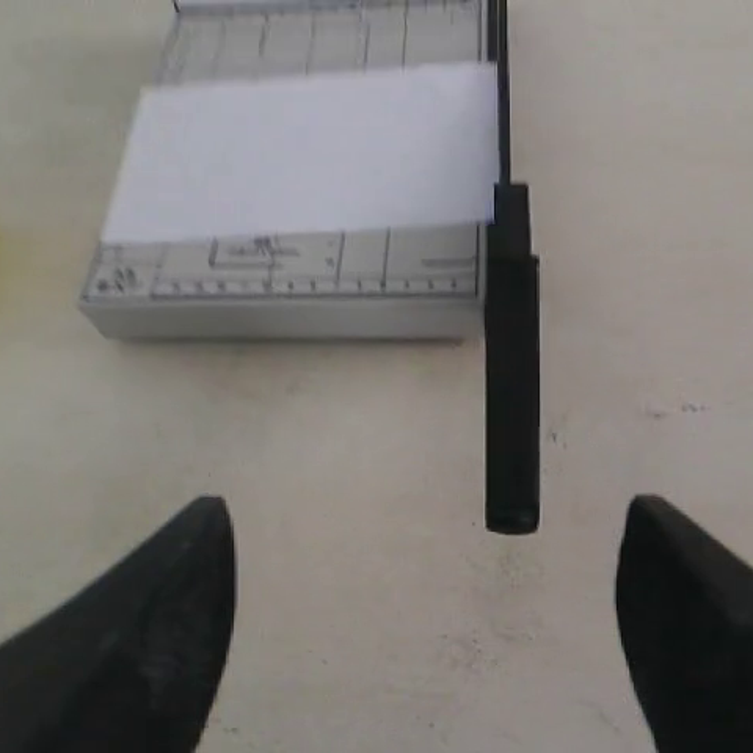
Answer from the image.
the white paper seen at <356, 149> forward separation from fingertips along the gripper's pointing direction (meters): 0.279
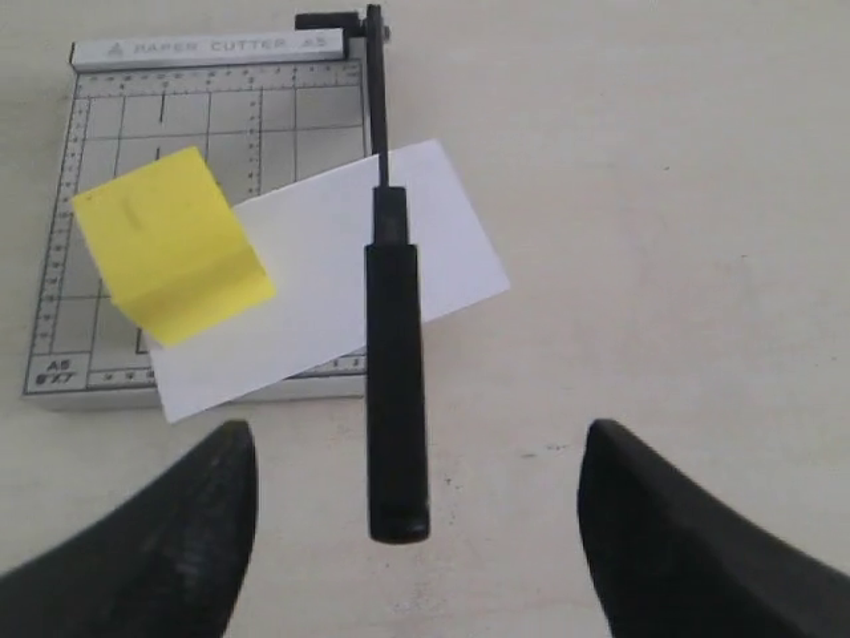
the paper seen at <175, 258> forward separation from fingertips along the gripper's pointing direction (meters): 0.169
